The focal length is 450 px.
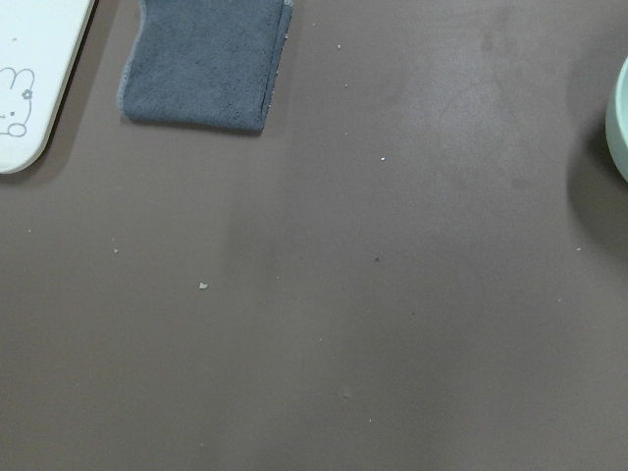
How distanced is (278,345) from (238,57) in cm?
22.8

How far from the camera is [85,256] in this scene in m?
0.356

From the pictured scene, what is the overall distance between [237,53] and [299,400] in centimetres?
27.1

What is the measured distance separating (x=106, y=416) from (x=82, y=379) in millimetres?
33

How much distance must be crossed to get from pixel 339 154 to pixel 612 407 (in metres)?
0.245

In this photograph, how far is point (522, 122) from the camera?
32.8 cm

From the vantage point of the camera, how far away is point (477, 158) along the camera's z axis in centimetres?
32.7

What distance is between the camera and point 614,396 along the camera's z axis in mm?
282

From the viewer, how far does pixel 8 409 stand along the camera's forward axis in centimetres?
33.8

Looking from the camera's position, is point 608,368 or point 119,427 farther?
point 119,427

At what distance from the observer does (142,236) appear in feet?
1.156

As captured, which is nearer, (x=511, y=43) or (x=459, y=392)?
(x=459, y=392)

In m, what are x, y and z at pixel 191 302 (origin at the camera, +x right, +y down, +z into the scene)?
(-0.091, 0.051, 0.335)

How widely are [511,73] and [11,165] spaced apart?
15.95 inches

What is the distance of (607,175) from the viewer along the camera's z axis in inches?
12.26

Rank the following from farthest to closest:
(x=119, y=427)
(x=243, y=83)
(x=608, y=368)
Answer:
(x=243, y=83)
(x=119, y=427)
(x=608, y=368)

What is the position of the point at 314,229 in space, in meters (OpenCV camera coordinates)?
(-0.001, -0.004, 0.334)

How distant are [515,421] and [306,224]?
19.0 cm

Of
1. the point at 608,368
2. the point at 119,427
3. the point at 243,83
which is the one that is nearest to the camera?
the point at 608,368

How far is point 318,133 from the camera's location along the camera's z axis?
1.148 ft

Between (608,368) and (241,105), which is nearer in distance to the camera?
(608,368)

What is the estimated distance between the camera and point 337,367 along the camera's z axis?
31.0 centimetres

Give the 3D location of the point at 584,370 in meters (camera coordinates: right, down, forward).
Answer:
(0.171, 0.087, 0.287)
